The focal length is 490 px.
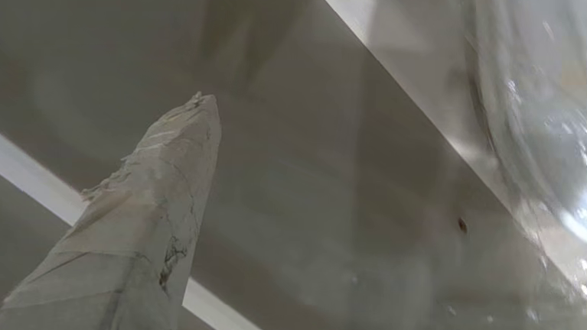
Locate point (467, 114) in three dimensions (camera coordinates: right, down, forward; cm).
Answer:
(8.3, -2.4, 22.4)

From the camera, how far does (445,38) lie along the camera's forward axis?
0.672 ft

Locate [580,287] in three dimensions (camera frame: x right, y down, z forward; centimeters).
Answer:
(16.8, 7.3, 27.0)

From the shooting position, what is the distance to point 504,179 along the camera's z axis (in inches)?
9.55

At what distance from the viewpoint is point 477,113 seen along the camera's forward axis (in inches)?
8.80

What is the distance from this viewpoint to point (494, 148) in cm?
22.9

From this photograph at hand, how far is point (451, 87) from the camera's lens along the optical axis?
0.716 feet

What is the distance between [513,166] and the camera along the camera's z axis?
22.7 cm

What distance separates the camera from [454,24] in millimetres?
200

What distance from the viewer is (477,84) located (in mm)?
214

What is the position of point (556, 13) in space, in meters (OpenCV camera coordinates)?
(0.104, -0.060, 0.179)

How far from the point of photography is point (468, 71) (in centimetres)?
21.2
